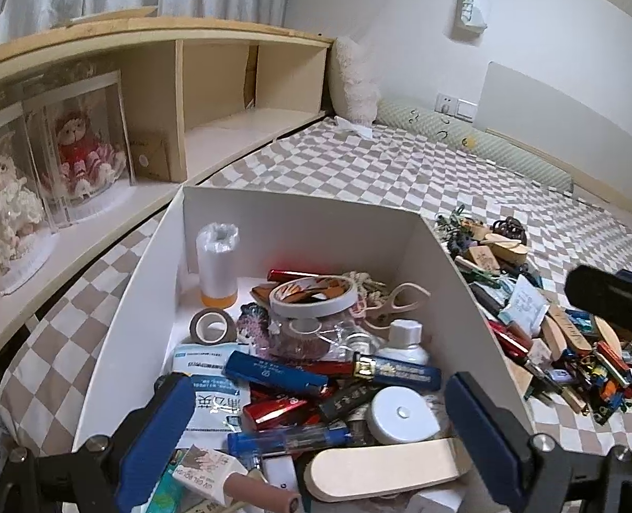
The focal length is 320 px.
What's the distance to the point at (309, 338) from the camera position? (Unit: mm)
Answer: 268
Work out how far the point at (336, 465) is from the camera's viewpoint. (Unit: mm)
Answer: 168
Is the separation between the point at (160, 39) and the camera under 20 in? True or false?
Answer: true
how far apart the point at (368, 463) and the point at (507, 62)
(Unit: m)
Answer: 1.42
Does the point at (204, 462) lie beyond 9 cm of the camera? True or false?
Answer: true
